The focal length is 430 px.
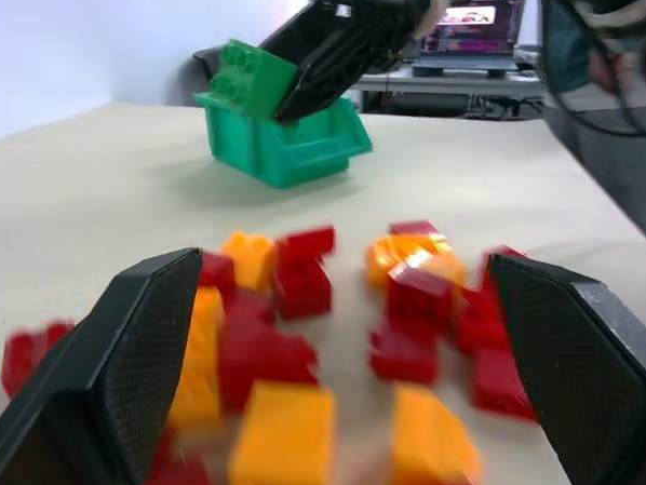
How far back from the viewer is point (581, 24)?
27.9 cm

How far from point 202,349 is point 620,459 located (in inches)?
6.32

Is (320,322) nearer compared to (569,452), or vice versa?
(569,452)

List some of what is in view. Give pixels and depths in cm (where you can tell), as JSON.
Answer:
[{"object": "teal bin", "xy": [285, 152], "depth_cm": 44.1}, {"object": "laptop screen", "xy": [479, 23]}, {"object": "held block", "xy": [254, 78], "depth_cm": 21.4}]

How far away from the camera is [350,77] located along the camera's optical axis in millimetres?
239

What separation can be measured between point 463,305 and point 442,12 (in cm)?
17.0

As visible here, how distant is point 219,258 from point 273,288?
37 millimetres

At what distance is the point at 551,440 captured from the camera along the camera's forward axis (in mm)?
77

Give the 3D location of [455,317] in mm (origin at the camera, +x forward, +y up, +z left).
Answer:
(237, -41, -73)

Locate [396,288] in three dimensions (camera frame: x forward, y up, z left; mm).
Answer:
(245, -27, -42)

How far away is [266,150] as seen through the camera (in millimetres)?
455

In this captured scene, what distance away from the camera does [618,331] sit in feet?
0.214

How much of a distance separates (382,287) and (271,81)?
152 millimetres

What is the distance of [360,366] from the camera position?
22.8 centimetres

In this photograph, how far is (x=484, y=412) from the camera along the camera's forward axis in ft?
0.659

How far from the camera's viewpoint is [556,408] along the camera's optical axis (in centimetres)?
7.5

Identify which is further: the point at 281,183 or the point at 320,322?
the point at 281,183

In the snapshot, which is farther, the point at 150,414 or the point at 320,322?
the point at 320,322
